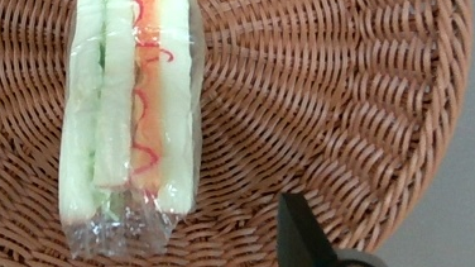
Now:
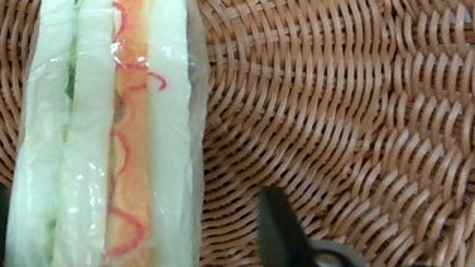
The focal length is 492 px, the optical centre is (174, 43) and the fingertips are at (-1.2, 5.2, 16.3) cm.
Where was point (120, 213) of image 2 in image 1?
[140, 147]
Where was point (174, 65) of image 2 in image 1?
[179, 43]
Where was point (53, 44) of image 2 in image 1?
[88, 28]
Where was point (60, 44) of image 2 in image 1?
[93, 28]
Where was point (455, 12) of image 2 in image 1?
[402, 6]
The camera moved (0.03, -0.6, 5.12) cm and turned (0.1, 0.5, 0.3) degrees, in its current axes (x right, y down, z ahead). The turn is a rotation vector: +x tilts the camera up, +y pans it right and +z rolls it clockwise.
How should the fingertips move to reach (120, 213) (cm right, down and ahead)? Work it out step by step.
In image 1: (140, 147)
Lens distortion: small
With the camera's turn undone = (140, 147) rotated by (-0.1, -0.5, -0.3) degrees = (136, 148)
Parallax in y = 148 - 213 = -65 px
Pixels from centre = 148 - 43 = 105 px
Depth = (focal length * move down - pixels from centre * move ahead) / parallax = (492 * (-0.6) - 105 * 5.12) / (-65) = (-295.2 - 537.6) / (-65) = -832.8 / (-65) = 12.8 cm
Right of the camera = (x - centre x) * depth / focal length = (120 - 174) * 12.8 / 492 = -1.4 cm
Down from the camera = (y - centre y) * depth / focal length = (213 - 43) * 12.8 / 492 = 4.4 cm
Offset = (right, down, depth) - fingertips = (-1.4, 4.4, 12.8) - (-1.2, 5.2, 16.3) = (-0.2, -0.8, -3.5) cm
Would the fingertips close on that exact spot? maybe
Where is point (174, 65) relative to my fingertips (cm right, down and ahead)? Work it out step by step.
In image 1: (179, 43)
Lens distortion: small
With the camera's turn undone = (179, 43) rotated by (-0.1, -0.5, -0.3) degrees = (175, 44)
Parallax in y = 44 - 65 = -21 px
Pixels from centre = 44 - 43 = 1 px
Depth = (focal length * move down - pixels from centre * move ahead) / parallax = (492 * (-0.6) - 1 * 5.12) / (-21) = (-295.2 - 5.12) / (-21) = -300.32 / (-21) = 14.3 cm
Right of the camera = (x - centre x) * depth / focal length = (174 - 174) * 14.3 / 492 = 0.0 cm
Down from the camera = (y - centre y) * depth / focal length = (65 - 43) * 14.3 / 492 = 0.6 cm
Offset = (right, down, depth) - fingertips = (0.0, 0.6, 14.3) - (-1.2, 5.2, 16.3) = (1.2, -4.6, -2.0) cm
Would the fingertips close on that exact spot? no
